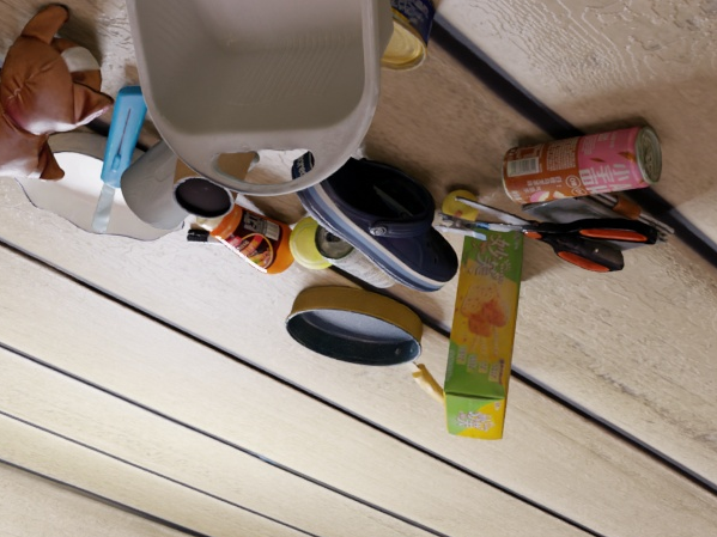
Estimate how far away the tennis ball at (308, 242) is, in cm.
131.0
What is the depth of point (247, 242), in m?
1.28
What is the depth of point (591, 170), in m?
1.03
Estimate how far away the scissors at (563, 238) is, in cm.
113.7
